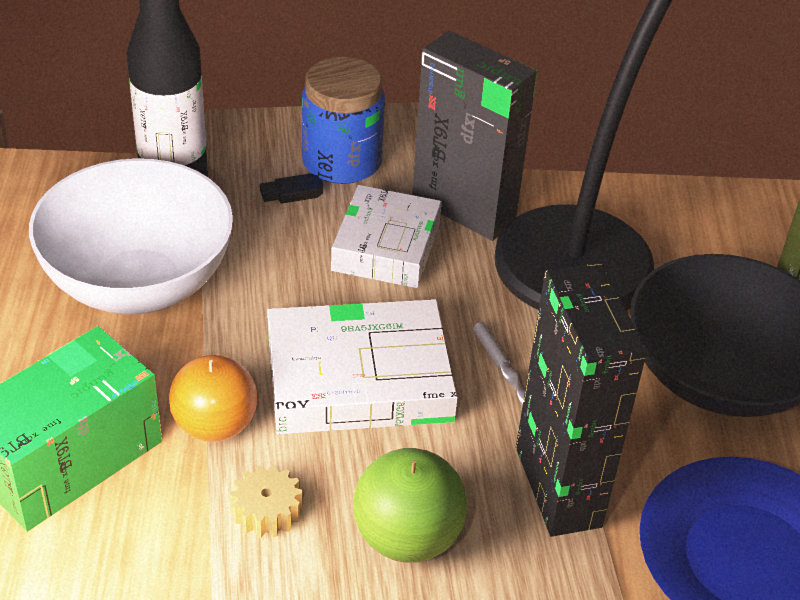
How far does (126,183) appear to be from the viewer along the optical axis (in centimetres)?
115.0

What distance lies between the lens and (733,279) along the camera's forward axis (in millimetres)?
1119

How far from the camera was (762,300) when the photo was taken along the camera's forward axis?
1.11 meters

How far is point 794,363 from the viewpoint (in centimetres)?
108.3

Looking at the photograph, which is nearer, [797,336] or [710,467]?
[710,467]

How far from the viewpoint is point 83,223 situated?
113.9 cm

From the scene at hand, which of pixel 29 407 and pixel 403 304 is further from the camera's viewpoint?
pixel 403 304

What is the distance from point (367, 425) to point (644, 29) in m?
0.36

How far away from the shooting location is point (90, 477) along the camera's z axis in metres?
0.97

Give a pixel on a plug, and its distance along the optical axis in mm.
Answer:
(292, 188), 1206 mm

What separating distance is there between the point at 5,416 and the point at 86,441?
2.24 inches

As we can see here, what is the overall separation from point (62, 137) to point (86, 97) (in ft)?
0.42

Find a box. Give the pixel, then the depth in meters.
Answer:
(578, 397), 0.863 meters

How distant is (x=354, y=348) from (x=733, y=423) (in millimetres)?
297

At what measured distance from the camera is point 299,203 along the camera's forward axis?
1.21 meters

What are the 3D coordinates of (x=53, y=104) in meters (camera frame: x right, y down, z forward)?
(-0.661, -0.373, 2.610)

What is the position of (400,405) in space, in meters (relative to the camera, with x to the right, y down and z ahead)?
(0.000, 0.078, 1.013)

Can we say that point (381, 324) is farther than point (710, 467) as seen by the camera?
Yes

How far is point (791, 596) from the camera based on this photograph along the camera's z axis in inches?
36.84
